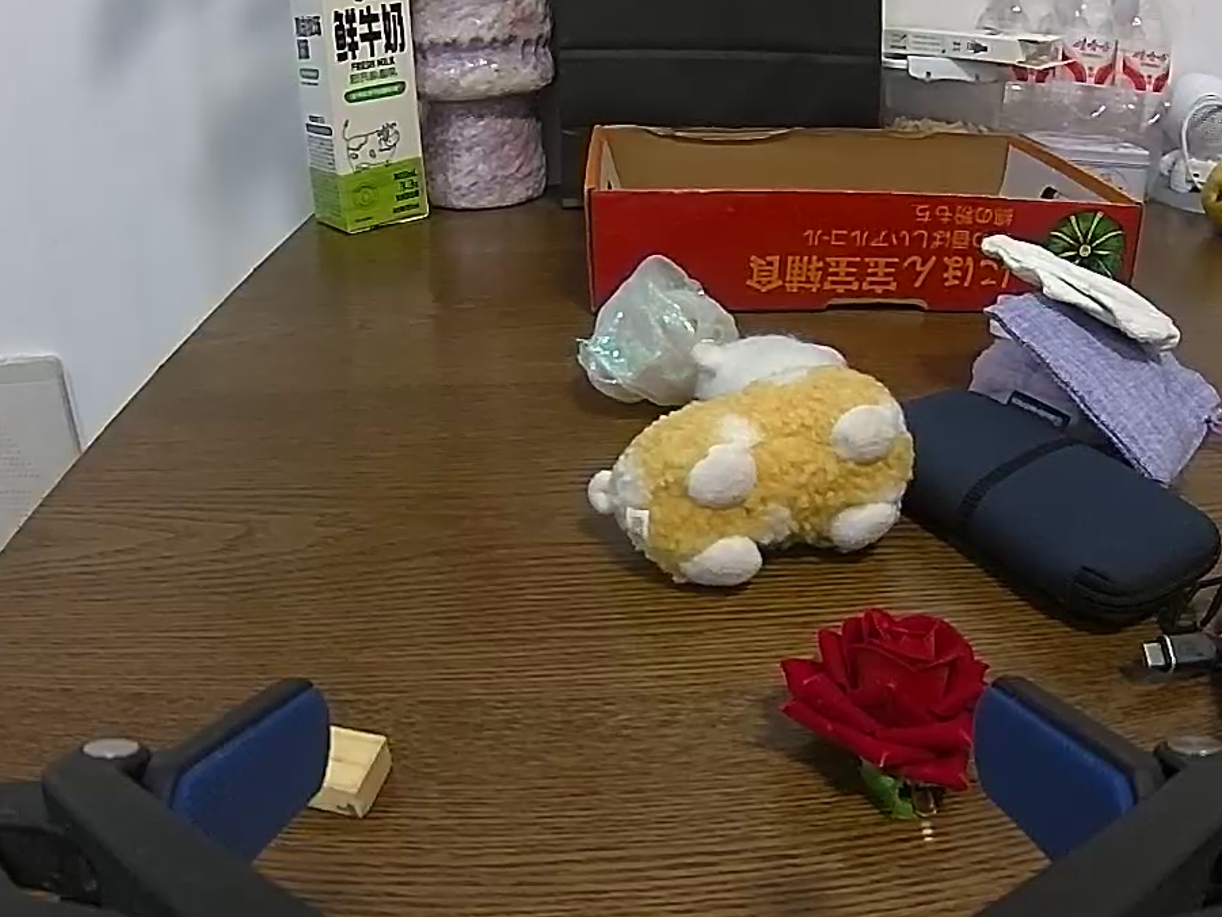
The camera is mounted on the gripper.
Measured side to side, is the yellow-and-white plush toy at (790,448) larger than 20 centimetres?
No.
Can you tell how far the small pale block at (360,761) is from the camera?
24.5 centimetres.
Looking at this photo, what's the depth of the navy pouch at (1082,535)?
31.0 centimetres.
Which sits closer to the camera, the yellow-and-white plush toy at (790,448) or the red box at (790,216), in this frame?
The yellow-and-white plush toy.
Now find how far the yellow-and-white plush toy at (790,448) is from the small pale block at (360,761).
16.5 centimetres.
